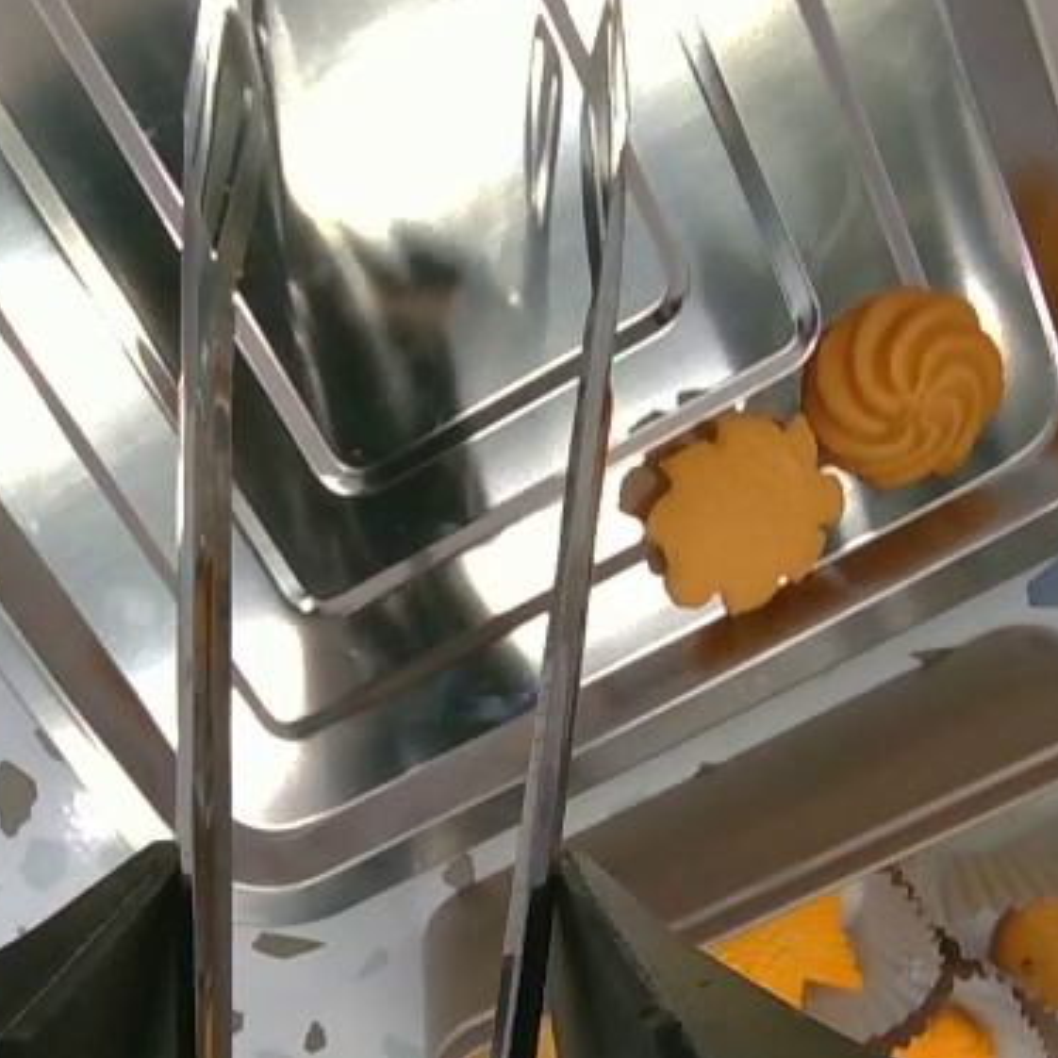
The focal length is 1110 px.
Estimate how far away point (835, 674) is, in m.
0.267
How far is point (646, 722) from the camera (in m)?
0.259
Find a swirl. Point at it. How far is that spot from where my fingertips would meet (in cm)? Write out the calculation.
Where the fingertips would meet: pixel (367, 862), depth ≈ 14.8 cm
Swirl: pixel (903, 386), depth ≈ 22.7 cm
Forward = object depth − fingertip depth = 22.7 − 14.8 = 7.9 cm
Right of the fingertips ≈ 10.7 cm
Down from the fingertips ≈ -8.5 cm
Distance = √(forward² + right² + down²) = √(7.9² + 10.7² + (-8.5)²) = 15.8 cm
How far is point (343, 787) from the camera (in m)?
0.274
